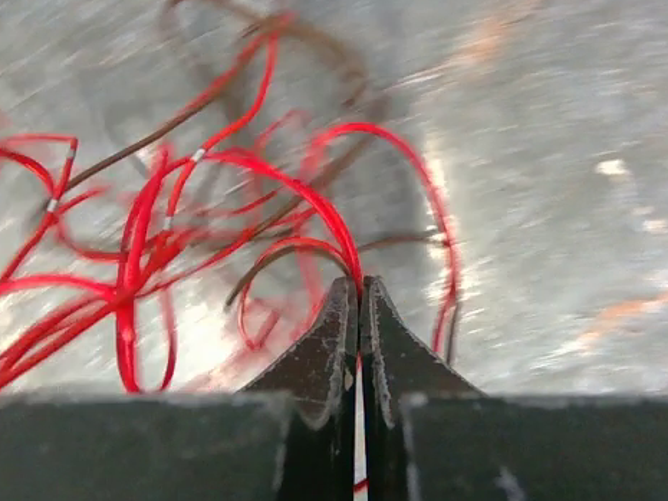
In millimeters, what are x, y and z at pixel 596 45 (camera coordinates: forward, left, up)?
(156, -77, 60)

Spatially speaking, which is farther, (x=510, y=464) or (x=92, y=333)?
(x=92, y=333)

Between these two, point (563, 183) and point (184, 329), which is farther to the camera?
point (184, 329)

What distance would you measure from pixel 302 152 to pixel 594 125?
0.089 meters

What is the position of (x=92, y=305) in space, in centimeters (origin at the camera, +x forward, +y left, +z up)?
(19.0, 7.9, -1.8)

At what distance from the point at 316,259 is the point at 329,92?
0.171 feet

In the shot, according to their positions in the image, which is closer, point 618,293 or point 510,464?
point 510,464

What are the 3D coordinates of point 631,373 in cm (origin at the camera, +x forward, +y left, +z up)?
(18.9, -10.3, -4.3)

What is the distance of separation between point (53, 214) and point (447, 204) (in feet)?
0.406

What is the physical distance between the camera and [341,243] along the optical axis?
0.179m

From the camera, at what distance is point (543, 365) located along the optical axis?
189 mm

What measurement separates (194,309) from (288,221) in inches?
1.72

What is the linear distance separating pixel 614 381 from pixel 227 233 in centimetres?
14.0

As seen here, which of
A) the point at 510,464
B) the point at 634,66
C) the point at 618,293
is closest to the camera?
the point at 510,464

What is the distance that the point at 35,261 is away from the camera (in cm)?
18.6

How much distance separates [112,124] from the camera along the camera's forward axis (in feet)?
0.561

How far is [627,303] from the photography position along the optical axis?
0.181 m

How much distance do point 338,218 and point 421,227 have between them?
0.026 meters

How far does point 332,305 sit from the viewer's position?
0.409 feet

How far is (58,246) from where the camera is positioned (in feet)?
0.604

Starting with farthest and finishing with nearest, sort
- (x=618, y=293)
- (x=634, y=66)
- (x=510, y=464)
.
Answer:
1. (x=618, y=293)
2. (x=634, y=66)
3. (x=510, y=464)

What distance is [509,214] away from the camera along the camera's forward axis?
0.174 metres

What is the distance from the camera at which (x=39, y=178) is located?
6.98 inches
